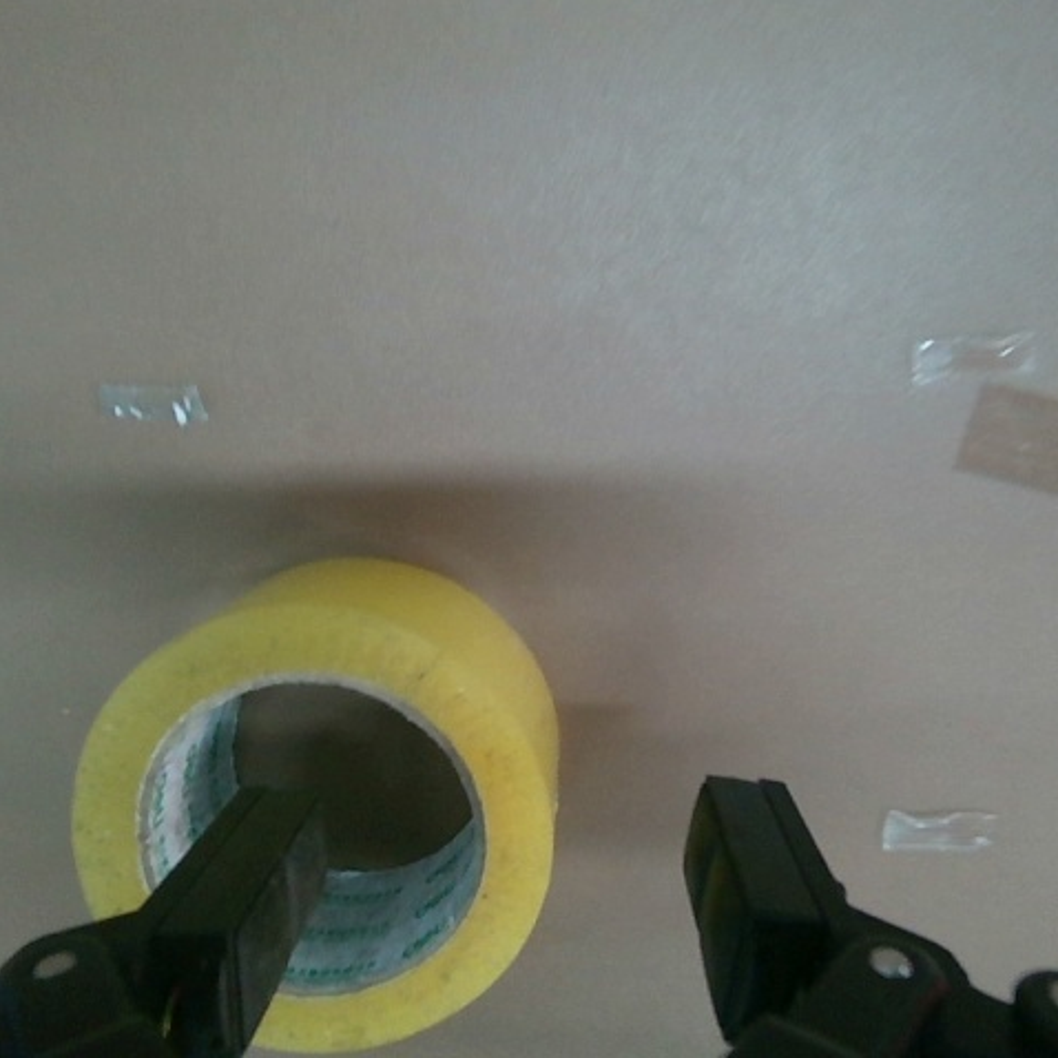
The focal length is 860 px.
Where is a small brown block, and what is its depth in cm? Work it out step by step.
Location: (1021, 432)
Endpoints: (1012, 481), (1035, 393)
Size in the image = sqrt((1035 - 1012)^2 + (481 - 393)^2) = 91 px
Actual size: about 2.3 cm
Depth = focal length * actual size / size in the image = 860 * 2.3 / 91 = 21.7 cm
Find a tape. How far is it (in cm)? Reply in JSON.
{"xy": [408, 941], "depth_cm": 20.3}
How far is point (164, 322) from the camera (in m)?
0.22
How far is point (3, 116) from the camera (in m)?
0.21
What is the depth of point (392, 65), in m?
0.20
